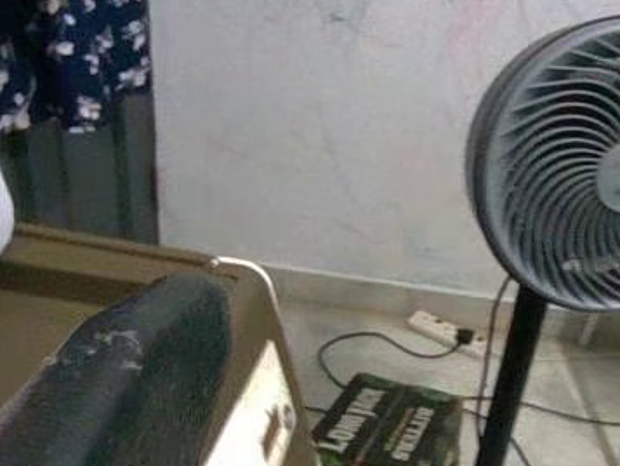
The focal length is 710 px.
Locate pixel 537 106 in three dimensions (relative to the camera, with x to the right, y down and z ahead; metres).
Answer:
(0.187, -0.104, 0.568)

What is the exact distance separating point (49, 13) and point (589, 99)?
2.047 ft

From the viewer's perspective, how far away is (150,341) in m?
0.07

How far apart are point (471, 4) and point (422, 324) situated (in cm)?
64.6

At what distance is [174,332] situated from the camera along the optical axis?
7.9 cm

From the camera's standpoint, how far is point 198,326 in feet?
0.29

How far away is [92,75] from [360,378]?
23.23 inches

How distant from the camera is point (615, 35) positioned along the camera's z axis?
0.56m

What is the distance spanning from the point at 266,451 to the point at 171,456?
0.26m

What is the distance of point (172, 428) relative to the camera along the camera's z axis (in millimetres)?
80

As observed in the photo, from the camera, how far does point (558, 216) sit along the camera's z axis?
60.0 cm

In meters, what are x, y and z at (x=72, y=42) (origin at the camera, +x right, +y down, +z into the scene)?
(-0.278, -0.224, 0.894)

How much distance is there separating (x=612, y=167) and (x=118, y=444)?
577mm

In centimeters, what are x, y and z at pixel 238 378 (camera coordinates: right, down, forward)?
(-3.0, 6.3, 31.2)

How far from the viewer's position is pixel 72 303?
0.34m

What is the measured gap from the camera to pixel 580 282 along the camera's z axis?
2.015 ft

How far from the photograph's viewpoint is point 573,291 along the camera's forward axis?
61.1 cm

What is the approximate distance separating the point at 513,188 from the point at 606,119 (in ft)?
0.32
